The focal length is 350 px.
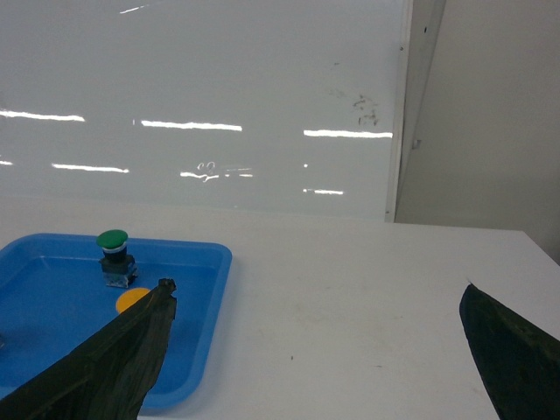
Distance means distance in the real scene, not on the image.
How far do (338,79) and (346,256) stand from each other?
1.102ft

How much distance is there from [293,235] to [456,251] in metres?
0.284

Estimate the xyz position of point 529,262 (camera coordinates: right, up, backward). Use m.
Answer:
(0.417, -0.073, -0.596)

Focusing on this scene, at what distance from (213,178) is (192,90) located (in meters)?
0.168

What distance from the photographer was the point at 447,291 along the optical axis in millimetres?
518

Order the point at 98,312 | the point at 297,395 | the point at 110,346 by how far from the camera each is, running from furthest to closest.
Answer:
the point at 98,312 → the point at 297,395 → the point at 110,346

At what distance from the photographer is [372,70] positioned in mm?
656

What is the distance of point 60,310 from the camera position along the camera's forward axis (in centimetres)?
43.9

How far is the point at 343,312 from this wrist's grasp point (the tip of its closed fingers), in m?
0.388

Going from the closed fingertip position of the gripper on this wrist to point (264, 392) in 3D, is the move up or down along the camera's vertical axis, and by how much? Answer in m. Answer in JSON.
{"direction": "down", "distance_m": 0.157}

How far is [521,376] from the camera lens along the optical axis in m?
0.078

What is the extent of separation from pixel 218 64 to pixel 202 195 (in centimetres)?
24.8

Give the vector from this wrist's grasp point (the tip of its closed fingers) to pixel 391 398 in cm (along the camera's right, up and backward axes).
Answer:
(10.3, -16.7, -27.0)

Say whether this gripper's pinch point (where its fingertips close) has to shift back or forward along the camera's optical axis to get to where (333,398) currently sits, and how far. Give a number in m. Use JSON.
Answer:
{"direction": "forward", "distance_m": 0.265}

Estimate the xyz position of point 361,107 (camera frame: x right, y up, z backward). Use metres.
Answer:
(0.145, 0.216, -0.667)

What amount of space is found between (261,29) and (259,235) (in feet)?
1.231

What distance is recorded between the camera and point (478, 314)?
93 millimetres

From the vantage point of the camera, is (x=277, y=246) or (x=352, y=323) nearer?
(x=352, y=323)

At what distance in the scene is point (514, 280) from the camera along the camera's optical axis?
1.817 feet

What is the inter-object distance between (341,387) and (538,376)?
0.339m

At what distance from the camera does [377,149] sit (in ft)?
2.224

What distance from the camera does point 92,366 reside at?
0.222ft

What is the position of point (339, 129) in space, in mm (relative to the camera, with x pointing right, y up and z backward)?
(102, 173, -672)

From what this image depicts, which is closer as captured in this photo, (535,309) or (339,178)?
(535,309)

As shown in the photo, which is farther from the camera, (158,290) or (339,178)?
(339,178)

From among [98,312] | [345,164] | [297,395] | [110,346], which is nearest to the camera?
[110,346]

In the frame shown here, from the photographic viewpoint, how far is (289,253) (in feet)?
1.879
